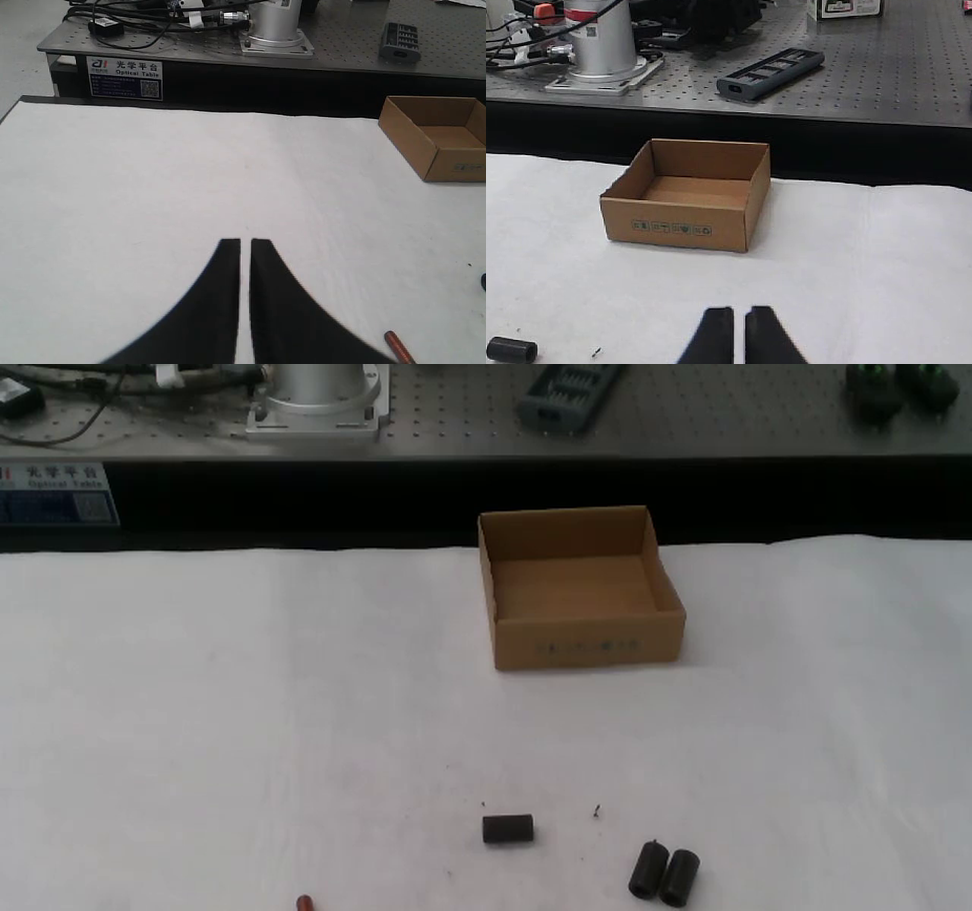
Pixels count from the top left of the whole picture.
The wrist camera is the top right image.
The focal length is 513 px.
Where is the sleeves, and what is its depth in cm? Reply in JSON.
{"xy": [511, 351], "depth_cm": 39.9}
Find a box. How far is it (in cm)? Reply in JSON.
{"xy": [674, 228], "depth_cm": 51.2}
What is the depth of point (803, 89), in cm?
73.5
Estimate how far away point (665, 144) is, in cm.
62.8
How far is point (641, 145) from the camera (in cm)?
73.6
